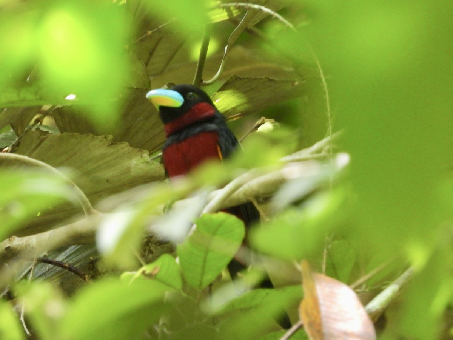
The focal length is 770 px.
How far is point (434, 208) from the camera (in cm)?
22.8
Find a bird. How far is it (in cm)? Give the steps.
Pixel: (200, 145)
Endpoints: (173, 87), (287, 326)
Size in pixels = √((287 − 173)² + (326 − 87)²) = 265 px
Actual size ≈ 20.5 cm
Distance from the camera = focal length × actual size / size in pixels = 770 × 20.5 / 265 = 59.6 cm
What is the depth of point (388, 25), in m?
0.226
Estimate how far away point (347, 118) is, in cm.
22.6
